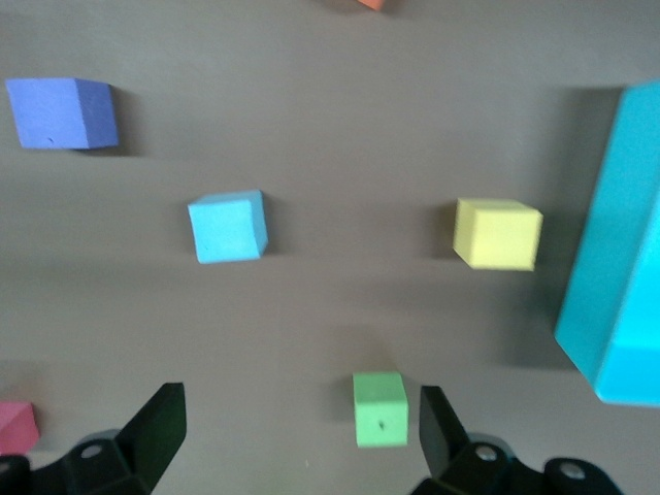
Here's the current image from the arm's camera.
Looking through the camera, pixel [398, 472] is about fifty-seven centimetres away.
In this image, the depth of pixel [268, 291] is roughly forty-eight centimetres.
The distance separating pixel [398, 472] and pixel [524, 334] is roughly twenty-seven centimetres.
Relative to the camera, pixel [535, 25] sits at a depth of thirty-nine centimetres.
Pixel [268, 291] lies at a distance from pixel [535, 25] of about forty centimetres.
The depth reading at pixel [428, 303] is forty-nine centimetres.
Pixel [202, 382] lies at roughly fifty-two centimetres from the camera.
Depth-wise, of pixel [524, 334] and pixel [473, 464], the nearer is pixel [473, 464].
